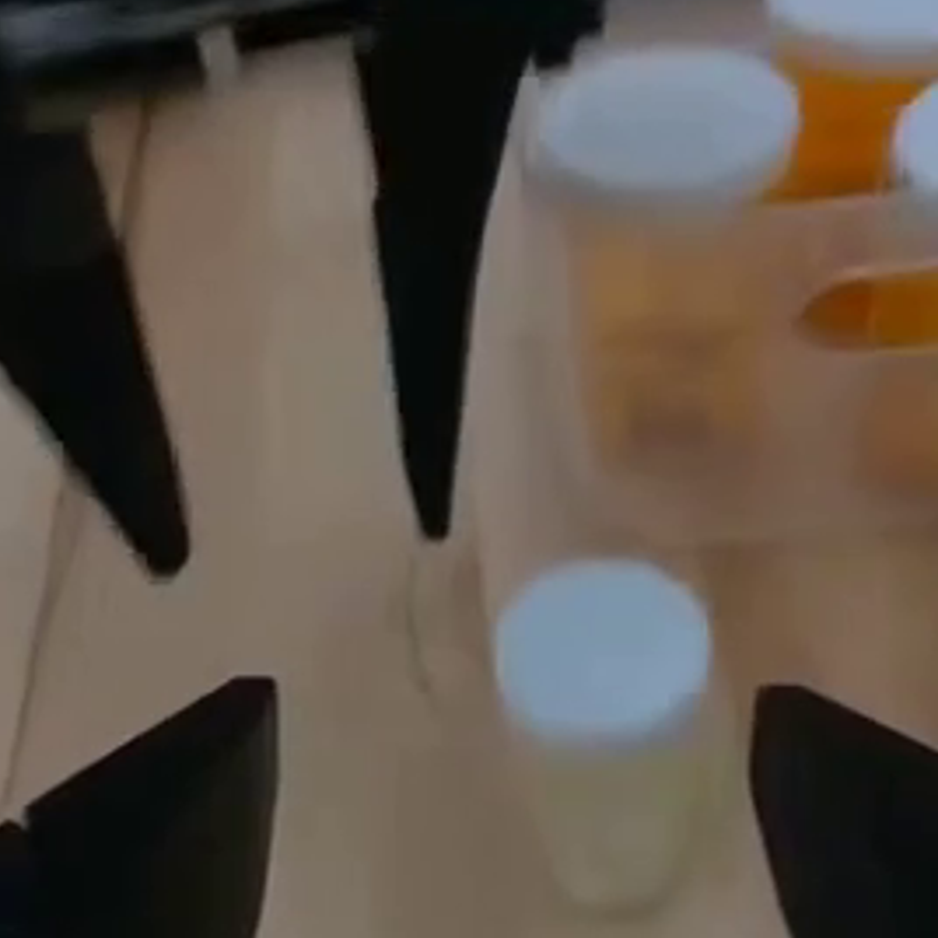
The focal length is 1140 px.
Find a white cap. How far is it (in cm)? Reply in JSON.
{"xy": [603, 628], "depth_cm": 14.3}
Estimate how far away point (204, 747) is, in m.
0.088
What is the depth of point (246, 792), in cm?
9.1
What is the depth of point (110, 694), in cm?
22.1
